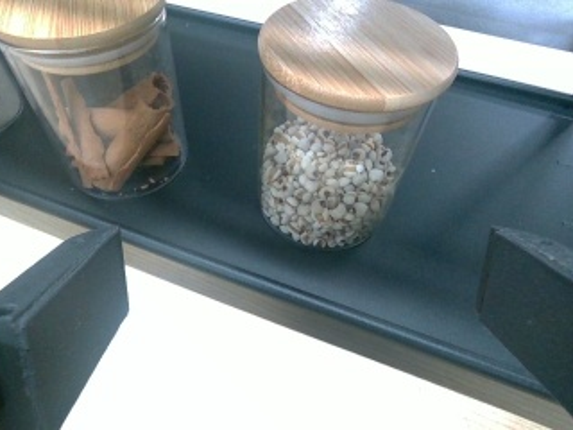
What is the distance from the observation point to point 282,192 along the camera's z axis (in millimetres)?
160

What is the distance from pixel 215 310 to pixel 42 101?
108mm

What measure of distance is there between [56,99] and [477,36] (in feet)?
1.053

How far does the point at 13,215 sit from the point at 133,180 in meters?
0.065

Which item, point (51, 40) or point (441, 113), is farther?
point (441, 113)

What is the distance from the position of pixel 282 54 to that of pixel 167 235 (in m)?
0.097

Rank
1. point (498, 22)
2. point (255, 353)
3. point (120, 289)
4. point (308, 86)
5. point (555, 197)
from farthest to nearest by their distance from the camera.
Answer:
point (498, 22), point (555, 197), point (255, 353), point (308, 86), point (120, 289)

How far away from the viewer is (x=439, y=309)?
0.165m

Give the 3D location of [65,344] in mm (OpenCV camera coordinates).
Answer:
(-39, 23, 66)

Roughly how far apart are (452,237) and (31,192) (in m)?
0.206

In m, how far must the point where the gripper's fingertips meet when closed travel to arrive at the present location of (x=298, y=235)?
0.062

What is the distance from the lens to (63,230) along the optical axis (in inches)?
7.13

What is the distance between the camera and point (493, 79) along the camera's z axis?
0.852 feet

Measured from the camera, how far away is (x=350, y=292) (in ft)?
0.544

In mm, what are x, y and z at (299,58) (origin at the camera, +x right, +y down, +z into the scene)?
(4, -48, 119)

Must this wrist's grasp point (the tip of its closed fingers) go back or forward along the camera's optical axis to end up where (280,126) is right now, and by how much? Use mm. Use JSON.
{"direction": "forward", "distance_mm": 22}

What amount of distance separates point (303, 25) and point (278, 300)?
4.10 inches

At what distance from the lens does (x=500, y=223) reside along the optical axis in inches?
7.77

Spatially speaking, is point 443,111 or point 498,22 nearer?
point 443,111

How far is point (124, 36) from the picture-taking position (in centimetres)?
12.8

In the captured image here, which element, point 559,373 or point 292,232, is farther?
point 292,232

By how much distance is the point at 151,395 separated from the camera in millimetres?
143

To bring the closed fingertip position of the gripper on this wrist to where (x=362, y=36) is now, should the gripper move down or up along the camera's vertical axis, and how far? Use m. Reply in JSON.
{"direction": "up", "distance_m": 0.065}

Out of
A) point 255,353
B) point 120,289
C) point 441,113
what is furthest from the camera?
point 441,113

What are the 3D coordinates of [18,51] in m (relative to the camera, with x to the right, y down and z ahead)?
(-0.090, -0.055, 0.125)

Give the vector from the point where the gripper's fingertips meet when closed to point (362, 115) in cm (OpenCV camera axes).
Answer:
(2.0, -3.6, 0.5)

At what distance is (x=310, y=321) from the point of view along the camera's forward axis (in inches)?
6.29
